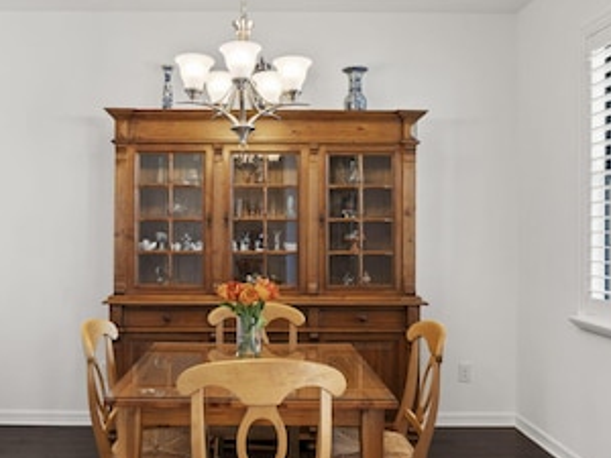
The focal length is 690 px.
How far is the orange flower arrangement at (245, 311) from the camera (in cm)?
295.7
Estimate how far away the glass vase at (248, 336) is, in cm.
298.4
